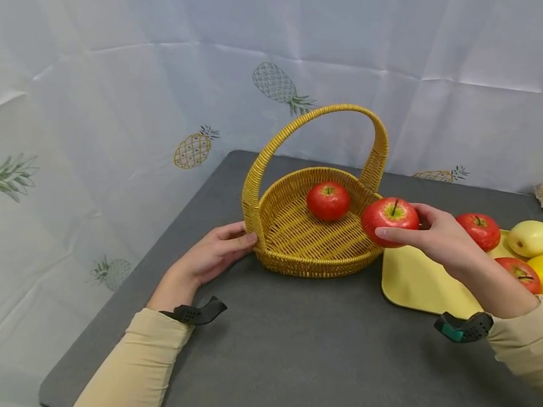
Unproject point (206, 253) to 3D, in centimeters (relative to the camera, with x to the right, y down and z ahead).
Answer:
(-9.0, 7.8, 43.3)

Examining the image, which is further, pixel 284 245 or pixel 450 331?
pixel 284 245

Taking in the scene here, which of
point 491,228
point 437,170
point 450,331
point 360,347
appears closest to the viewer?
point 450,331

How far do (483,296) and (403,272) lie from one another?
17.8 centimetres

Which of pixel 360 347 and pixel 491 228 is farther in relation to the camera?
pixel 491 228

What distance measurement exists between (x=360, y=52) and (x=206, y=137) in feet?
1.423

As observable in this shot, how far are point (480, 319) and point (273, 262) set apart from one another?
29.8cm

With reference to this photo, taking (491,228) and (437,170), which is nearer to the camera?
(491,228)

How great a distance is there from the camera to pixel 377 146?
461 mm

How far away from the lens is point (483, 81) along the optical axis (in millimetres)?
456

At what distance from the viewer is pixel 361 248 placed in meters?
0.533

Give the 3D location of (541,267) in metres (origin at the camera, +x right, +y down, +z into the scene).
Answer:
(0.450, 0.122, 0.422)

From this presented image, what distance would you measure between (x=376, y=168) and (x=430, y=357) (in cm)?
33.4

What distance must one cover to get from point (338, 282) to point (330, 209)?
142 mm

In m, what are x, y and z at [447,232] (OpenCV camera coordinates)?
(0.219, 0.041, 0.334)

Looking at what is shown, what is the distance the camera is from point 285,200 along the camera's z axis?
604 mm

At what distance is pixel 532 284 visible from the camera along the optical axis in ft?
1.246

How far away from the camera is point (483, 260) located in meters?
0.303

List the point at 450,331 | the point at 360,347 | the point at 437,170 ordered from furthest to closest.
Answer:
the point at 437,170 > the point at 360,347 > the point at 450,331

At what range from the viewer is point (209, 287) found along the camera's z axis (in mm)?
499

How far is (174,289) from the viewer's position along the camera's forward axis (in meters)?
0.422

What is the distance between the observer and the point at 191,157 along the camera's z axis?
0.779 m

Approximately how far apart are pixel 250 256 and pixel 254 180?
0.229m
